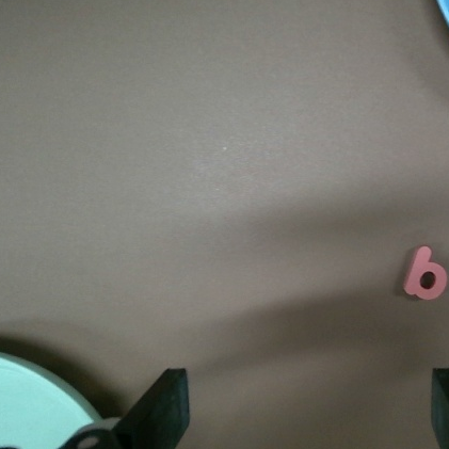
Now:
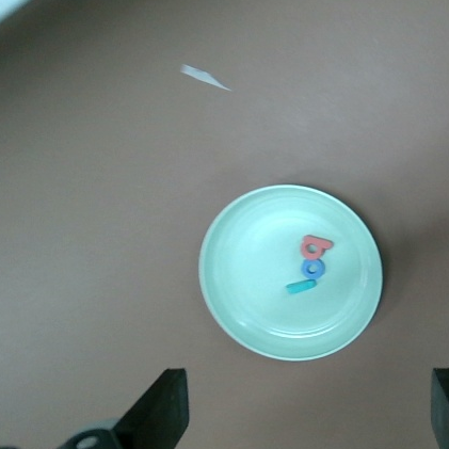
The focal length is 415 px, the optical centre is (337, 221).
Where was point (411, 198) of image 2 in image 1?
[221, 408]
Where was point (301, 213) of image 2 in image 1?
[22, 394]
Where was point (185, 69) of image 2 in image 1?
out of view
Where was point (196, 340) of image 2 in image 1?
out of view
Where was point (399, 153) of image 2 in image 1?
[220, 334]
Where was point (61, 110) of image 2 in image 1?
out of view
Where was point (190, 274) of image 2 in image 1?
out of view
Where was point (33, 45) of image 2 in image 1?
out of view
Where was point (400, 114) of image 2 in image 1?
[237, 275]
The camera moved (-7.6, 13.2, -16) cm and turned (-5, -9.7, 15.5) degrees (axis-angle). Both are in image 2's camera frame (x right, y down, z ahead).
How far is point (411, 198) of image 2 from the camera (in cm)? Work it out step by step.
Same point in image 1: (221, 408)
Lens distortion: small
Corrected for the turn = (221, 408) rotated by (5, 9.7, -15.5) degrees = (342, 376)
Shift in y = 376 - 198 = 178 px
Pixels from centre = 376 - 221 = 155 px
Depth = (focal length · move down - pixels from centre · move ahead) / shift = (415 · 13.2 - 155 · (-16)) / 178 = (5478 - (-2480)) / 178 = 7958 / 178 = 44.7 cm
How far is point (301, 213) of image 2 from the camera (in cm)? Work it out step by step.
Same point in image 1: (22, 394)
Lens distortion: small
Corrected for the turn = (22, 394) rotated by (5, 9.7, -15.5) degrees = (173, 398)
Shift in y = 398 - 213 = 185 px
Pixels from centre = 398 - 221 = 177 px
Depth = (focal length · move down - pixels from centre · move ahead) / shift = (415 · 13.2 - 177 · (-16)) / 185 = (5478 - (-2832)) / 185 = 8310 / 185 = 44.9 cm
